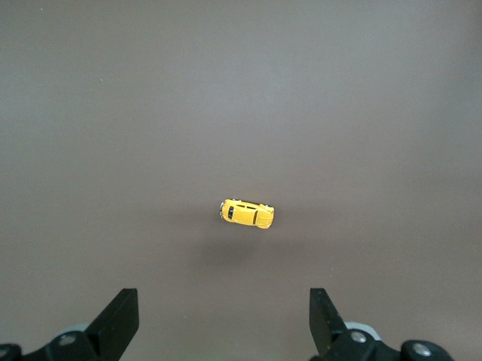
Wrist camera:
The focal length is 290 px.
How far must the fingertips go to be at the yellow beetle car at (235, 210), in m? Round it. Just the number. 0.42
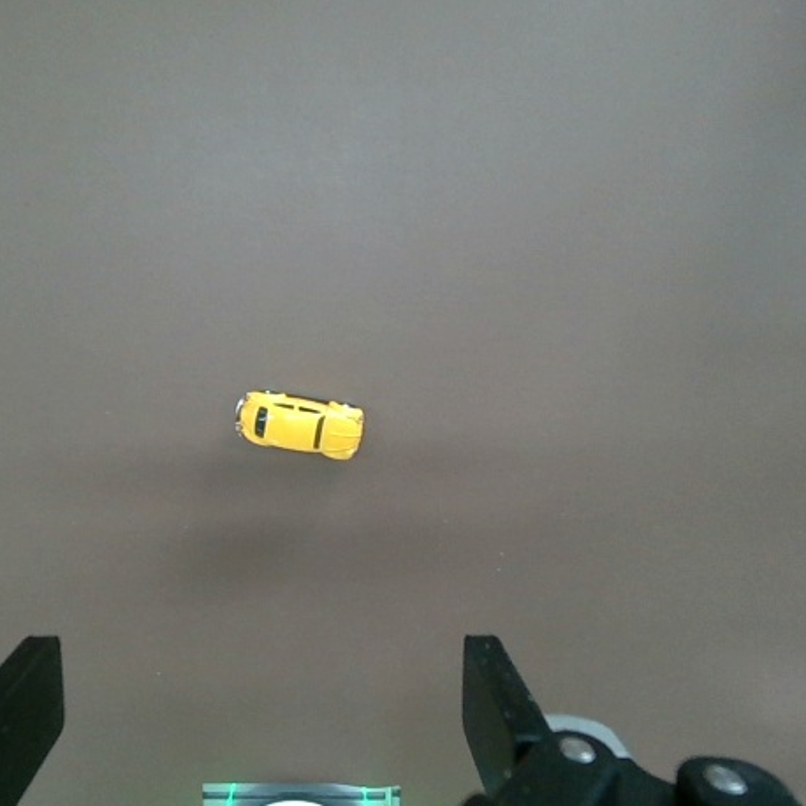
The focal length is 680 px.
How far must the fingertips go to be at the yellow beetle car at (277, 419), in m? Round it. Just the number. 0.41
